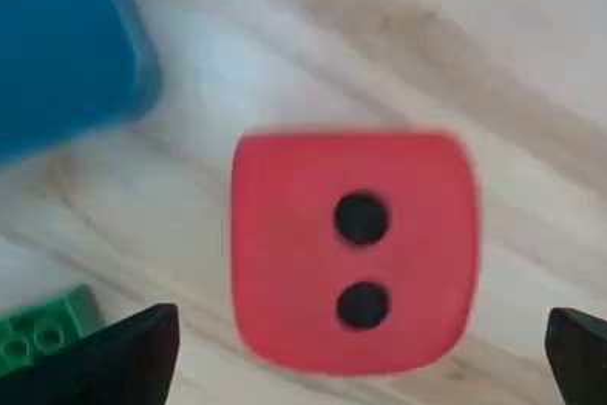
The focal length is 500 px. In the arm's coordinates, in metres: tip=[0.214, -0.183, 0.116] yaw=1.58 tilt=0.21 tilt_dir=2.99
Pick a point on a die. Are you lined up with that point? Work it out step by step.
Die: at (356, 251)
Spot straight below the gripper: (347, 277)
Error right in the picture ≈ 0.002 m
Error up in the picture ≈ 0.009 m
Picture right, in the arm's axes = (cos(yaw), sin(yaw)) = (cos(1.58), sin(1.58)) = (-0.009, 1.000)
Picture up, in the arm's axes = (-sin(yaw), cos(yaw)) = (-1.000, -0.009)
Move = error right * picture right + error up * picture up = 0.002 * (-0.009, 1.000) + 0.009 * (-1.000, -0.009) = (-0.009, 0.002) m
Target = tip + move = (0.214, -0.183) + (-0.009, 0.002) = (0.205, -0.181) m
Distance to move = sqrt((-0.009)^2 + 0.002^2) = 0.009 m
Lined up (within 0.02 m)? 0.009 < 0.02, so yes
